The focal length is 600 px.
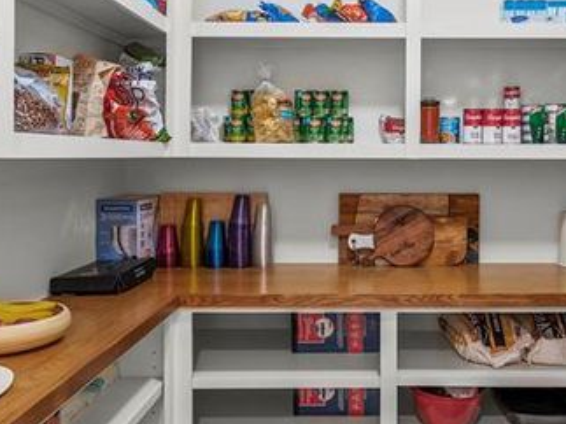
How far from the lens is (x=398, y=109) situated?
7.94 feet

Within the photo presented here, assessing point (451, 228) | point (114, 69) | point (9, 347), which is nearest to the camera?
point (9, 347)

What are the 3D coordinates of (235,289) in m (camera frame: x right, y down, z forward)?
(-0.13, 0.24, 2.05)

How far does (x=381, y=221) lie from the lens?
2.41m

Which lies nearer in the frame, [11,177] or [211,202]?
[11,177]

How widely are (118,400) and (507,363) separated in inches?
48.1

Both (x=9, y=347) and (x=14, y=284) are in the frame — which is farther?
(x=14, y=284)

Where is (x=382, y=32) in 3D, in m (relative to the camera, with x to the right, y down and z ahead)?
(0.37, -0.66, 2.10)

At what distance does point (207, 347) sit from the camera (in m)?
2.39

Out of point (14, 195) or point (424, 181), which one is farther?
point (424, 181)

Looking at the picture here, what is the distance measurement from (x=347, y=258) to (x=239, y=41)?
0.99 m

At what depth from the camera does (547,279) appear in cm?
206

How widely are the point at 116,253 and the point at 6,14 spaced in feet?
4.06

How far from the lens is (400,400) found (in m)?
2.38

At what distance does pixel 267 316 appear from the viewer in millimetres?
2570

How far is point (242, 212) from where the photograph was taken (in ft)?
7.95

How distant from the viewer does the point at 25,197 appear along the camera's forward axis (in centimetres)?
193

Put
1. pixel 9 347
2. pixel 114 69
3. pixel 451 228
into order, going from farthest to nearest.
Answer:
pixel 451 228, pixel 114 69, pixel 9 347

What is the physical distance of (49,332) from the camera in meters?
1.52

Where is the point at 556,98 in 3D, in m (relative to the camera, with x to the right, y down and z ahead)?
(1.14, -0.47, 2.31)

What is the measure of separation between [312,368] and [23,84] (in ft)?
4.14

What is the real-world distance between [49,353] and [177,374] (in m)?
0.62

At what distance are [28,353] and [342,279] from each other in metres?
1.02
